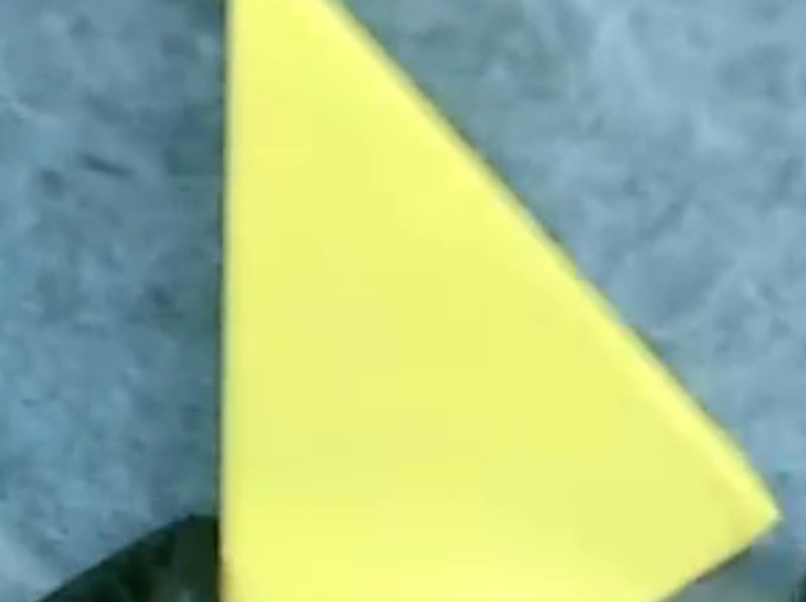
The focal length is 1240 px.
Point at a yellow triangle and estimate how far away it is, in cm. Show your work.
Location: (471, 476)
Endpoints: (225, 392), (690, 398)
Span in the image = √((690 − 225)² + (398 − 392)²) = 465 px
True span ≈ 3.9 cm
Distance from the camera = focal length × true span ÷ span in the image = 1240 × 3.9 ÷ 465 = 10.4 cm
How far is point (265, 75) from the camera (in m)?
0.093
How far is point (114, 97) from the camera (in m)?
0.103
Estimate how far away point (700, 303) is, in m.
0.109
